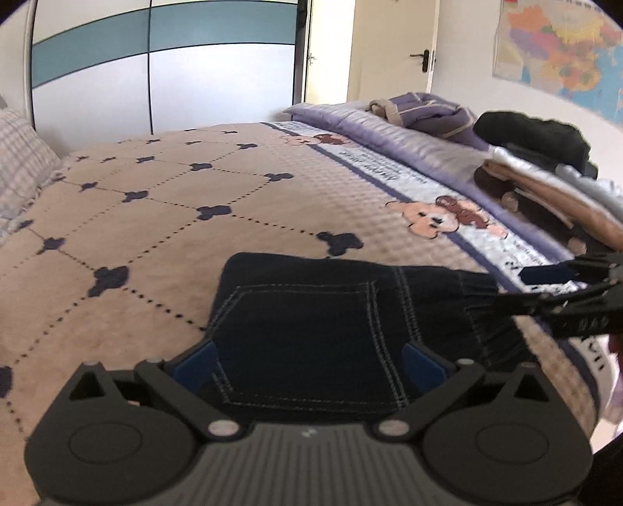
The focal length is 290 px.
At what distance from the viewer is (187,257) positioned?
338 millimetres

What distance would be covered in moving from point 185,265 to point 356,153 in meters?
0.646

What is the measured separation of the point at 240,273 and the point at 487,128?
1.884 feet

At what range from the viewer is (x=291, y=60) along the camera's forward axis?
1.409 metres

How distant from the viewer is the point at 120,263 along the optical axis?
0.320m

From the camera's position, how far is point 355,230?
16.40 inches

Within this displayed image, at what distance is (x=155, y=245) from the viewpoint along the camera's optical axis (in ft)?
1.168

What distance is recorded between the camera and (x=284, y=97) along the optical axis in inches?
60.78

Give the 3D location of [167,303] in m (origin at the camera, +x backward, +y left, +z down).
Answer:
(-0.272, 0.144, 0.030)

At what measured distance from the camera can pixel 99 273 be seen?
30.0 cm

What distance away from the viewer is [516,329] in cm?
18.5

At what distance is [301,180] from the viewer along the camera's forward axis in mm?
578

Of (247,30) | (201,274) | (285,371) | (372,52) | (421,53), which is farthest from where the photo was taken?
(372,52)

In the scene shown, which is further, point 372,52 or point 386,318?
point 372,52

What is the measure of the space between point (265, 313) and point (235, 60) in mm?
1684

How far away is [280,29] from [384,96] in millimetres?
1080

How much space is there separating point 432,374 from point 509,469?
6.3 centimetres

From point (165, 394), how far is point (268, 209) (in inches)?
16.17

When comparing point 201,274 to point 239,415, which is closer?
point 239,415

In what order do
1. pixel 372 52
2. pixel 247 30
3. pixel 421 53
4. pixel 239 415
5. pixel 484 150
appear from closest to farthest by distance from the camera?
pixel 239 415 < pixel 484 150 < pixel 247 30 < pixel 421 53 < pixel 372 52

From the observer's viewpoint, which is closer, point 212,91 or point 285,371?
point 285,371

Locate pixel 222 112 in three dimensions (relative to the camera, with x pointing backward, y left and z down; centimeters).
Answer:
(-145.0, 49.4, -93.5)

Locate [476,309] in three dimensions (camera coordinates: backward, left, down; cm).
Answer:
(-20.9, -13.8, 2.9)
